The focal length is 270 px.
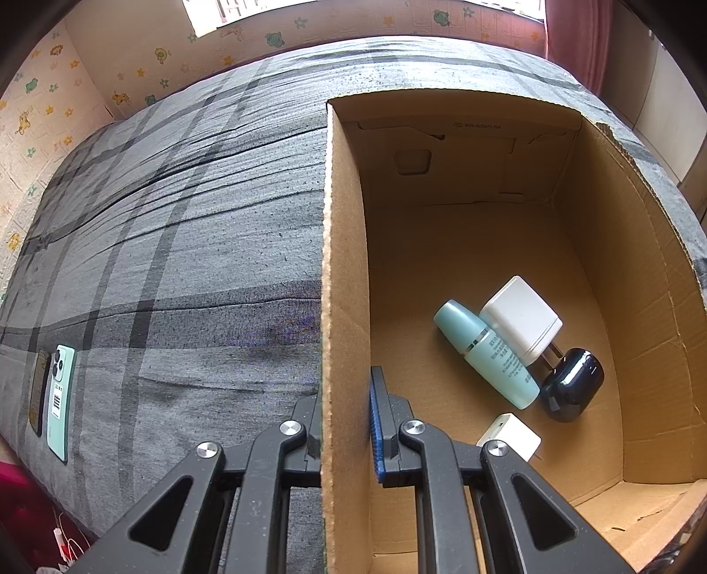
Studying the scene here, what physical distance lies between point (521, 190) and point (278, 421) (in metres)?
0.29

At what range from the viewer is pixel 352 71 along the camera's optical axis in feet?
1.34

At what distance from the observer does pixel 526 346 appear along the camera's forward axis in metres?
0.14

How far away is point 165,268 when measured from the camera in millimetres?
251

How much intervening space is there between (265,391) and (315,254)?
0.388ft

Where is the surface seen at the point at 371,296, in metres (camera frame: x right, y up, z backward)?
(0.017, 0.007, -0.201)

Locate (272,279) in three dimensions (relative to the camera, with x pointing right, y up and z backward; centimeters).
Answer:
(-6.4, 2.2, -22.3)

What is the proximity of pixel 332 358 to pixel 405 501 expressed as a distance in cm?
13.5

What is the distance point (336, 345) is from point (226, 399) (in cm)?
14.7

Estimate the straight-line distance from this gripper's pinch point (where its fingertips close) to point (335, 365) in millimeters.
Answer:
55

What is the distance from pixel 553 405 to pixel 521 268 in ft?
0.37

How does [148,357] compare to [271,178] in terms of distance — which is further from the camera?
[271,178]

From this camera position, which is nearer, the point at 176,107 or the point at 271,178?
the point at 271,178

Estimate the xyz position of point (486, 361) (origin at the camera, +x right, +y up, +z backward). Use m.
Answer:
(0.084, -0.034, -0.148)

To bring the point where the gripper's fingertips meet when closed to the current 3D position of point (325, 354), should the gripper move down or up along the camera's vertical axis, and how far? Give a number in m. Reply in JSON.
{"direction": "up", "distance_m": 0.021}

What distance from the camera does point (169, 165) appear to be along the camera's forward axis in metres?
0.36

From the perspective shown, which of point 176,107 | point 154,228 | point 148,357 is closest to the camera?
point 148,357

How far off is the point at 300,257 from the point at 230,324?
3.23 inches

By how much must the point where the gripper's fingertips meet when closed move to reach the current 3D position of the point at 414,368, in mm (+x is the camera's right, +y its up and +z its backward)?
(44, -8, -45)

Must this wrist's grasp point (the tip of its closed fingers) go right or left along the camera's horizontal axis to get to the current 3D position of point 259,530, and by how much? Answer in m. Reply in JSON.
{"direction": "left", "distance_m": 0.019}

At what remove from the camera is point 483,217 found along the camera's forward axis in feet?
0.71

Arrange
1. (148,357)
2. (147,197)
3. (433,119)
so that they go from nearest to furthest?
(433,119), (148,357), (147,197)

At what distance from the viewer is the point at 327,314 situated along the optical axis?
81mm

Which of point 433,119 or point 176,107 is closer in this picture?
point 433,119

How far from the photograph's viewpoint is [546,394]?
5.54 inches

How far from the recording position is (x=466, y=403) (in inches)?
6.30

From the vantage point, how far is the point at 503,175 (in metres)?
0.20
